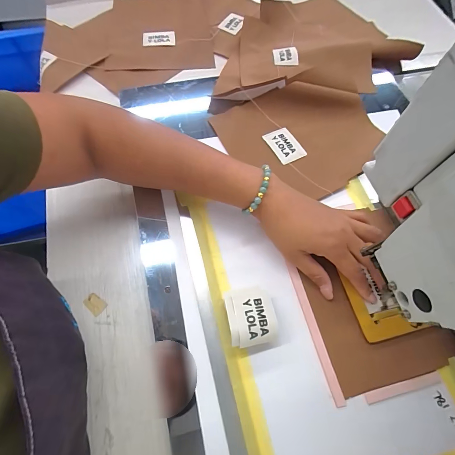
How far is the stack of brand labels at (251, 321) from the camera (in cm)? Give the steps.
Edge pixels: (247, 288), (257, 345)
Actual size ~ 6.1 cm
Apparent size = sqrt((257 - 247)**2 + (345 - 288)**2) = 58 px
Focal length ~ 280 px
Distance from the camera = focal length * actual size / apparent size = 280 * 6.1 / 58 = 29.4 cm
